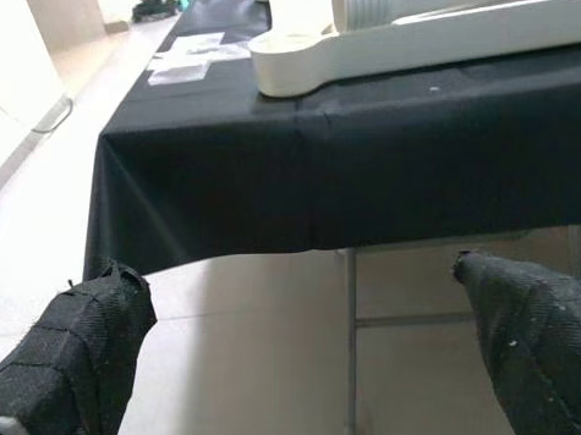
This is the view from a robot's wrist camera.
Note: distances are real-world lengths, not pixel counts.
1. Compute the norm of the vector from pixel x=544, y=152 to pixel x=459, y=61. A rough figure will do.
Roughly 0.09m.
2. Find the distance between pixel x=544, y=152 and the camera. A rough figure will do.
It's 0.34m away.
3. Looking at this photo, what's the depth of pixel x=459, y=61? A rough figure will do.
About 0.38m.
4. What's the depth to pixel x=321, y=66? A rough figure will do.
Somewhere near 0.37m.
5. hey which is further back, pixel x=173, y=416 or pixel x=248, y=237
It's pixel x=173, y=416.
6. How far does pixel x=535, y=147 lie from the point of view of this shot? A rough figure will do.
Estimated at 0.34m.
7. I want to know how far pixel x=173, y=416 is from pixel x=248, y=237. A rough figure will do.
It's about 0.79m.
